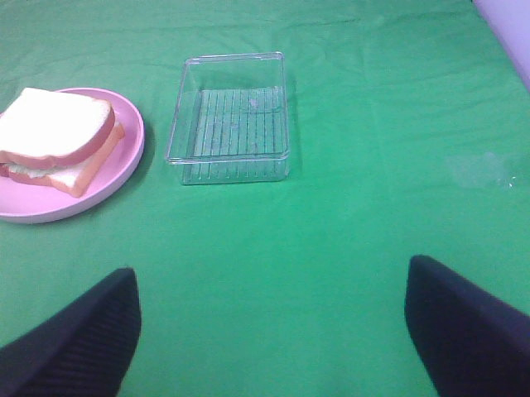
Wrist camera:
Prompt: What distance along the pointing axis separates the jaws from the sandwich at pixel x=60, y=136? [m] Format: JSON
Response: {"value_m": 0.350}

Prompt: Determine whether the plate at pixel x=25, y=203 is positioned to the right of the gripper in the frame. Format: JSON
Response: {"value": false}

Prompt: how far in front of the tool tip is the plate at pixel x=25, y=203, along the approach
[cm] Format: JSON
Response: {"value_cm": 30.8}

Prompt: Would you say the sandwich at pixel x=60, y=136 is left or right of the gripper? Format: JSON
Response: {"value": "left"}

